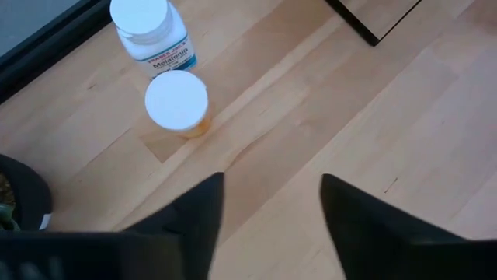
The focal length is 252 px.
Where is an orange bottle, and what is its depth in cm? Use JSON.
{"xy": [177, 104], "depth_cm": 18.0}
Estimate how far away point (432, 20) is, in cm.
27.3
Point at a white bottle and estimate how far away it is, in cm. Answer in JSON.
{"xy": [151, 33], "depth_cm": 17.3}
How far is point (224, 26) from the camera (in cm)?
25.9
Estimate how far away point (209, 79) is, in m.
0.25
